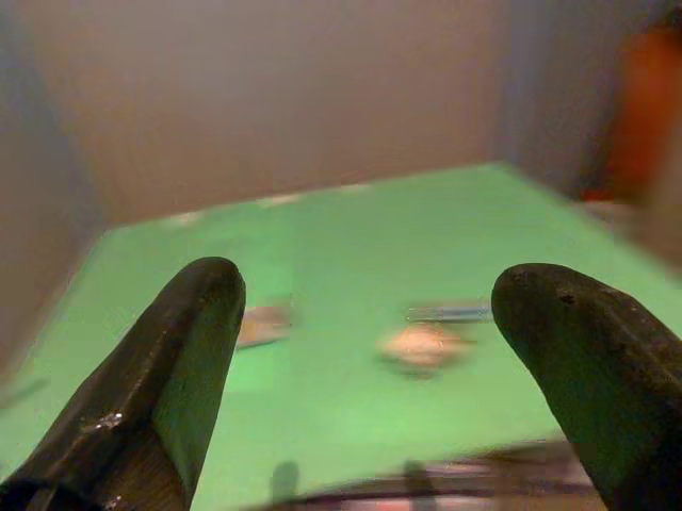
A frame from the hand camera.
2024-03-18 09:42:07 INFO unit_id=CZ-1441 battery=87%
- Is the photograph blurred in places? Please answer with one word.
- Yes
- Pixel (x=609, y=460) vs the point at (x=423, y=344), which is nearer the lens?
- Pixel (x=609, y=460).
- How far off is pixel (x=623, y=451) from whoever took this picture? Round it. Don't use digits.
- Seven centimetres.
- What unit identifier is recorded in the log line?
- CZ-1441
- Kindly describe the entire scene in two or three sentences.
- Two dark gripper fingers extend into view from the left and right above a flat green surface. A few small, blurred objects rest on the surface, including a pale, rounded one and a thin bluish-grey one. Plain greyish-brown walls stand behind it, and a blurred orange-red shape appears at the upper right.
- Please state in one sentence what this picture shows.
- The picture shows a blurred view, framed by two dark gripper fingers, of a green surface with a few small indistinct objects on it.
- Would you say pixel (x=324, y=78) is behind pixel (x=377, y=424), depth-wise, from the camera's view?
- Yes.
